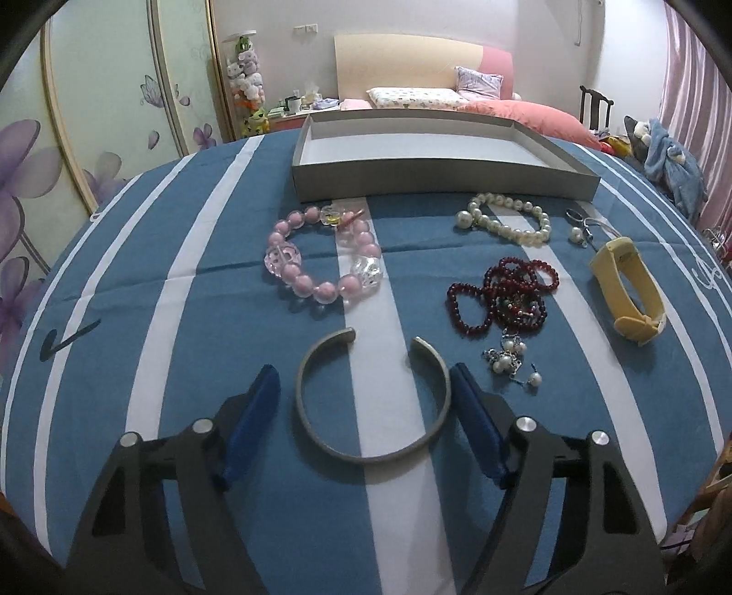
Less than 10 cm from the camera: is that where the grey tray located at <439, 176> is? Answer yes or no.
no
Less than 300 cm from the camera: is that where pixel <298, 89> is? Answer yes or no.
yes
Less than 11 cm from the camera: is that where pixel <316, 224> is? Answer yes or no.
no
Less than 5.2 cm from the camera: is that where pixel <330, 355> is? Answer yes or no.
no
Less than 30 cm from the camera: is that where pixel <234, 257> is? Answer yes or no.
yes
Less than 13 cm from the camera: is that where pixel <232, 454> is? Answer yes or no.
yes
